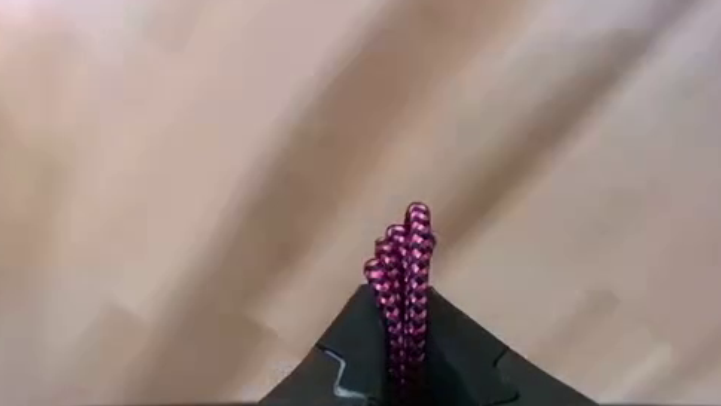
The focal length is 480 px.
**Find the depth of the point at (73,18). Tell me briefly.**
I'd estimate 23.2 centimetres.

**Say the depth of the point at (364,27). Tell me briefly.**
It's about 20.2 centimetres away.

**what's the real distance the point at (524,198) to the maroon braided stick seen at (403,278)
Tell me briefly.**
11.9 centimetres or so.

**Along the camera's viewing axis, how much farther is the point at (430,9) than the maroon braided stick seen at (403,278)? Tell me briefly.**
Roughly 10.1 centimetres.

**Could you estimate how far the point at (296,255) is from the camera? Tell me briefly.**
It's 22.4 centimetres away.

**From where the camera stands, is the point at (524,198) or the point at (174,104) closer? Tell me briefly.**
The point at (524,198) is closer.

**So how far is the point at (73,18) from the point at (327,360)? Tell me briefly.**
That's roughly 23.6 centimetres.

